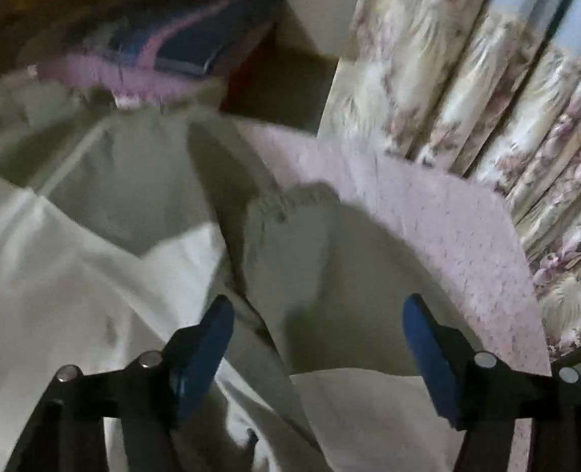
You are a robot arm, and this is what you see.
does the camera sit more than 4 in from the surface at column 262, row 230
Answer yes or no.
Yes
I'd like the distance from the camera to the surface at column 458, row 243.
11.9 in
Could you figure out which of the surface at column 155, row 59 and the surface at column 330, row 24 is farther away?
The surface at column 330, row 24
How far is it from the surface at column 262, row 230 over to the surface at column 210, row 14?
60.5 in
How far off is the surface at column 458, row 243 from the surface at column 330, row 24?
88.4 in
camera to the surface at column 210, row 14 distance pls
48.1 in
